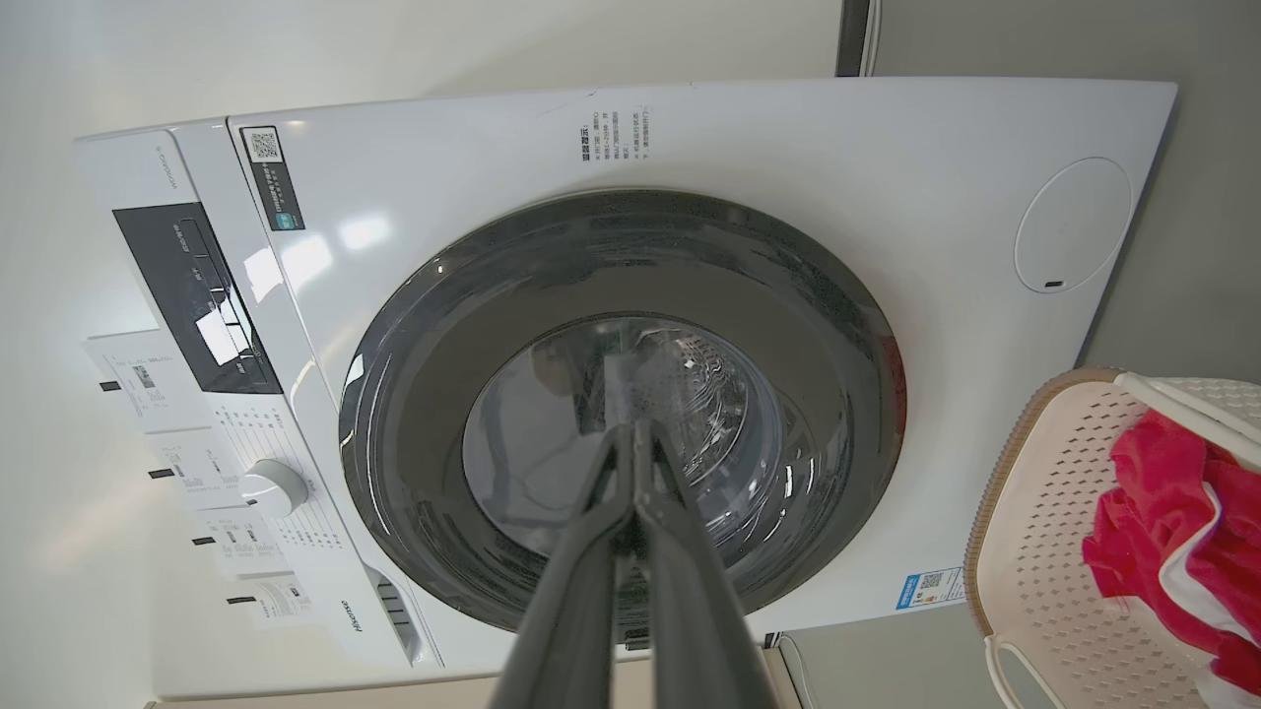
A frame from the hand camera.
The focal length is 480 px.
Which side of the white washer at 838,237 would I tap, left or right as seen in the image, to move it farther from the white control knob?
left
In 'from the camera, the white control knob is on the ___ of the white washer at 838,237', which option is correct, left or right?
left
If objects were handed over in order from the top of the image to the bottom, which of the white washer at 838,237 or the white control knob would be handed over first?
the white washer
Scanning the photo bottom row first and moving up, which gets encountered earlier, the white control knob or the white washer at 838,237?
the white control knob
